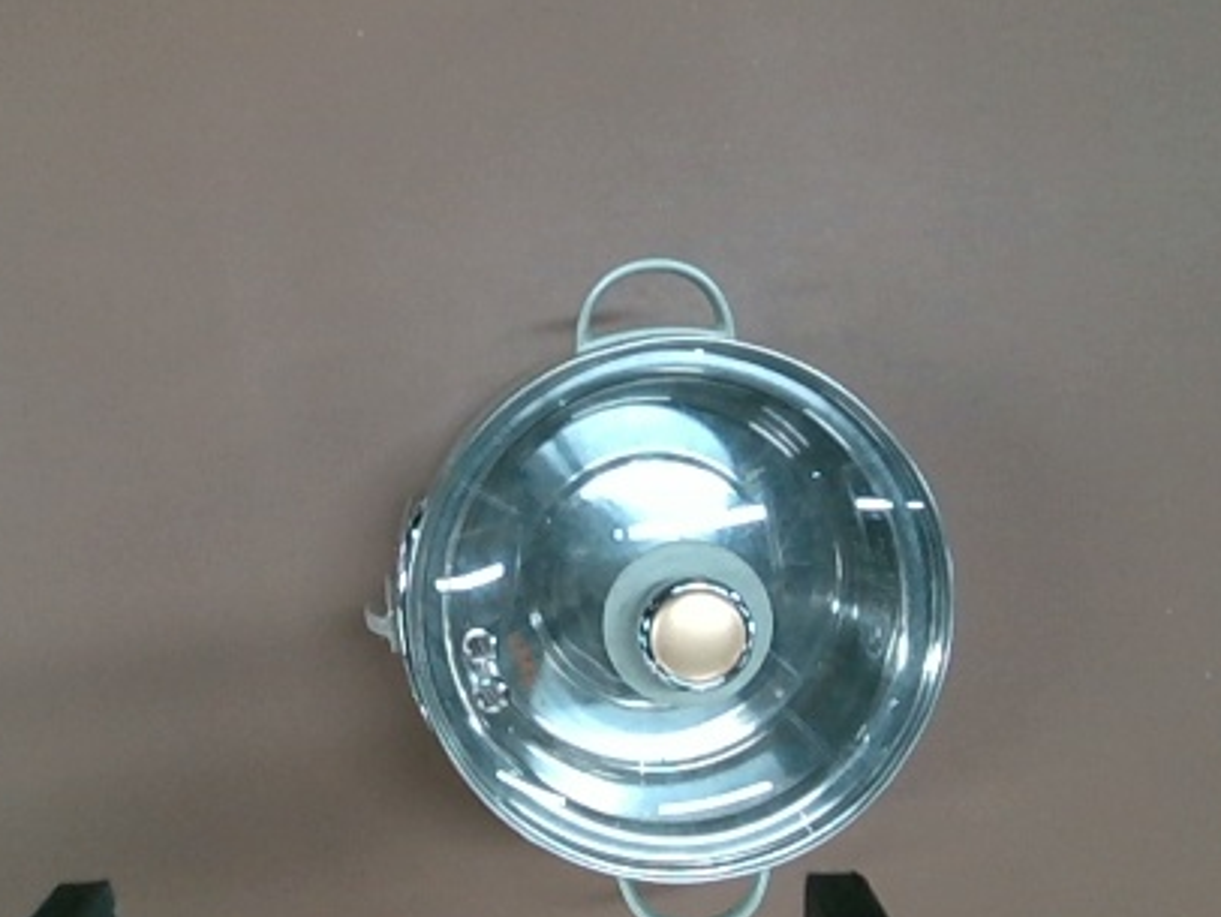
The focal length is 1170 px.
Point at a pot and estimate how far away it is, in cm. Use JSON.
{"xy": [669, 611], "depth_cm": 45.8}
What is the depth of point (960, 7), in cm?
63.4
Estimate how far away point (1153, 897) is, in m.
0.657
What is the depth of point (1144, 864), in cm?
65.7
